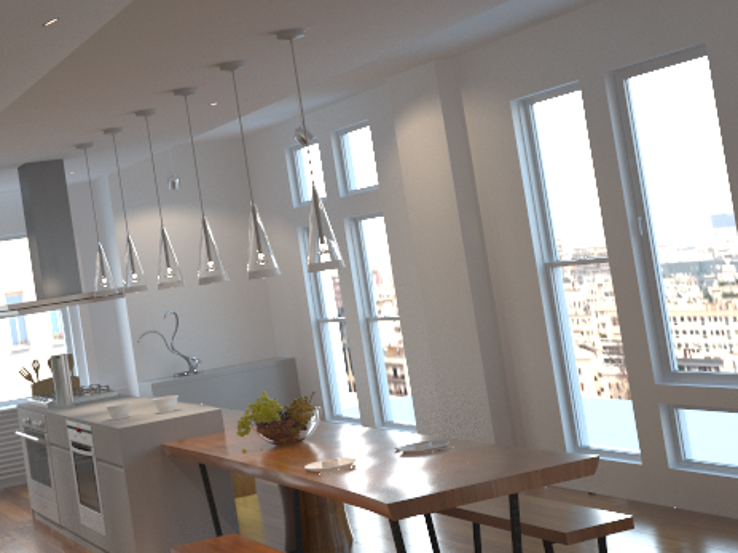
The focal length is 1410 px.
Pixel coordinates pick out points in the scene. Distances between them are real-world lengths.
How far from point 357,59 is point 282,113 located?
13.1 ft

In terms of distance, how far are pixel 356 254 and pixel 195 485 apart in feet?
11.6

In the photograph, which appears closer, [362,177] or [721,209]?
[721,209]

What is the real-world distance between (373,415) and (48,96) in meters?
5.10

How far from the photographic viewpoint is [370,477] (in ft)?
18.6

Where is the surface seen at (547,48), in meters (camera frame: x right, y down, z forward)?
(1.01, -1.30, 8.07)

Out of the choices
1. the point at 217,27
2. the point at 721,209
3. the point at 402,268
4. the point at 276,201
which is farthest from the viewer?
the point at 276,201

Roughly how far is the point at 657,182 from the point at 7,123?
11.2ft

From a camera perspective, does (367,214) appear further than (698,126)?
Yes

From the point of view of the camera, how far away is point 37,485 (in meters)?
9.93

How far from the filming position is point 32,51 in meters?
4.57

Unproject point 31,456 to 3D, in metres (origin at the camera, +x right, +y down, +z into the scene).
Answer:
(-2.40, 1.28, 10.00)

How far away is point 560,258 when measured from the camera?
8.51m

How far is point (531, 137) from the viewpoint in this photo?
28.1ft

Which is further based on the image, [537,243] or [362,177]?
[362,177]

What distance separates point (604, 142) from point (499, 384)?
2.02 meters

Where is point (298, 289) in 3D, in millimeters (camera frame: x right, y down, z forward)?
(-596, 106, 11977)

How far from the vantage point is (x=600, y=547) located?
5.97m

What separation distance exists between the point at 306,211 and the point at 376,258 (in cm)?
105

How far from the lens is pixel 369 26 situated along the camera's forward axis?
234 inches

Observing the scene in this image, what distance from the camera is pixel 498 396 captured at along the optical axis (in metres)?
9.10

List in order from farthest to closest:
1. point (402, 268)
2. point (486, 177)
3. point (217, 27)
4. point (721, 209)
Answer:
1. point (402, 268)
2. point (486, 177)
3. point (721, 209)
4. point (217, 27)

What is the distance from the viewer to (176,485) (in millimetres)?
7756
